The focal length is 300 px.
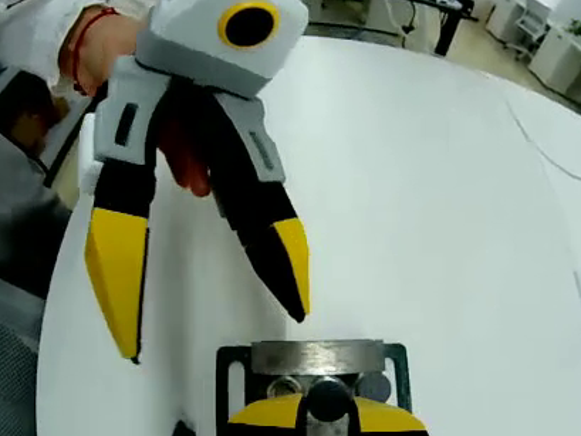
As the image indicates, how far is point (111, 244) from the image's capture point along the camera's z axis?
89 millimetres

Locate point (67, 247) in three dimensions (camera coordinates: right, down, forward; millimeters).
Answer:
(-222, 21, 238)

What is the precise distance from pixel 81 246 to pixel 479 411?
1.246 feet

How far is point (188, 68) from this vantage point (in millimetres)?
128

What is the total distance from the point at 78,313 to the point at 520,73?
13.125 feet

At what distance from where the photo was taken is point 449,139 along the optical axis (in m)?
0.333

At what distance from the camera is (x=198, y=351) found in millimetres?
196

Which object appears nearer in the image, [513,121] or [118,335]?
[118,335]

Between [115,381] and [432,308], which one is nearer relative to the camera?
[115,381]

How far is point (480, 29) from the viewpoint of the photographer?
3190 mm

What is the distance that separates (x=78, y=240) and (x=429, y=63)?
58.5cm

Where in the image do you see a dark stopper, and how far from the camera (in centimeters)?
(330,401), 10.9 centimeters

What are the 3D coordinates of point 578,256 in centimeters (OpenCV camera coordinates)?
(36.1, 3.5, 24.8)

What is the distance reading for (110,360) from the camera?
0.612ft

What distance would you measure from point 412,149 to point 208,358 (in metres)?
0.292

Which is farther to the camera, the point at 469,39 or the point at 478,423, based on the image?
the point at 469,39

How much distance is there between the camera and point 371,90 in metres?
0.379

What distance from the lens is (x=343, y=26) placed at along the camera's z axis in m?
2.313
